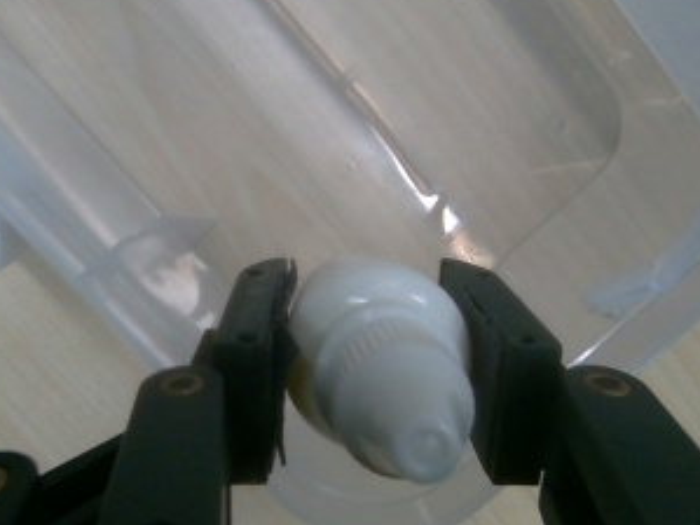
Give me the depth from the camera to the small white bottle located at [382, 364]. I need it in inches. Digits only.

2.8

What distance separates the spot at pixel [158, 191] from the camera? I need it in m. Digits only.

0.202

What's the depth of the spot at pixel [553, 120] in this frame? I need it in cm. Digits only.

21.7

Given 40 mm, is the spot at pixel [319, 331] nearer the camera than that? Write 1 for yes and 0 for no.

0

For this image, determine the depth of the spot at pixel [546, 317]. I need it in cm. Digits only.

22.7

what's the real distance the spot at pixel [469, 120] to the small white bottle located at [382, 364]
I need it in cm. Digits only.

16.5

